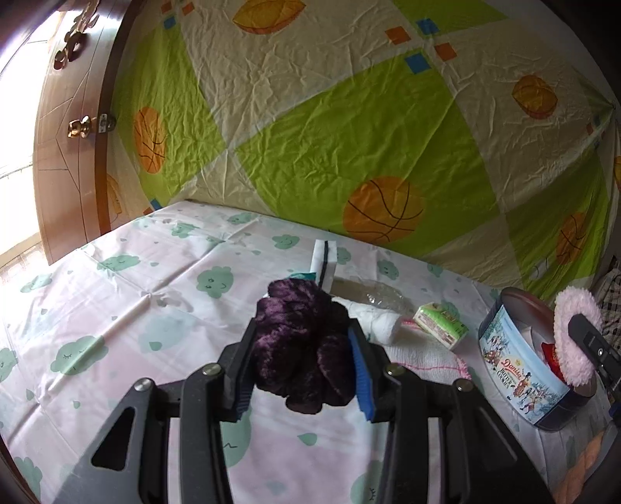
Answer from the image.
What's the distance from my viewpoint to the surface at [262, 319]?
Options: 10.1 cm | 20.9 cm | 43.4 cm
10.1 cm
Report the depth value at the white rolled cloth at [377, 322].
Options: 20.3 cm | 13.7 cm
20.3 cm
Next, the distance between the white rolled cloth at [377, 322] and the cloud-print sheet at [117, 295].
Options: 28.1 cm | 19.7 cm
28.1 cm
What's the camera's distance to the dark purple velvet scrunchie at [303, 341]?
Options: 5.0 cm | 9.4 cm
9.4 cm
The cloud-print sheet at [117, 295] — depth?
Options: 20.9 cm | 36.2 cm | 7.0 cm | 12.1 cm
20.9 cm
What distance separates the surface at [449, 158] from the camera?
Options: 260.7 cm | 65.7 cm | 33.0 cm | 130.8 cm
33.0 cm
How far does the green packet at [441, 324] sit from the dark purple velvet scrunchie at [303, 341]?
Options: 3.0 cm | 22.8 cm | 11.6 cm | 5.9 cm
22.8 cm
